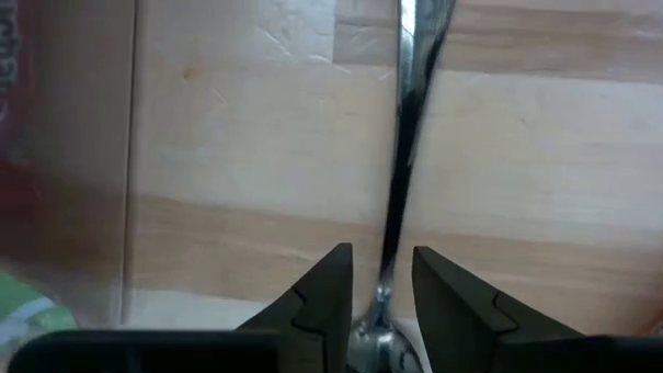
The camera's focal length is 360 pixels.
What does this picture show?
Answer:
It shows a black gripper over a metal spoon on a light wooden surface.
By how much, and which way, is the thin shiny metal utensil seen at [408, 121] off to the side of the gripper?
Answer:
0.8 centimeters right
how far do the fingers have to go forward to get to the thin shiny metal utensil seen at [408, 121]
Answer:
2.4 centimeters
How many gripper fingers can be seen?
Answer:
Two
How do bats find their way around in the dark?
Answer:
Many bats make high-pitched calls and listen for the echoes.
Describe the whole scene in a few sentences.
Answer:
A shiny metal spoon lies on a light wooden surface with its bowl near the bottom of the view, between two black gripper fingers. On the left there is a clear, see-through edge with something red with pale lettering and something green and white near it. A bit of reddish-orange shows at the lower right edge.
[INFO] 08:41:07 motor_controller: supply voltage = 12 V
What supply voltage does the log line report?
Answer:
12 V
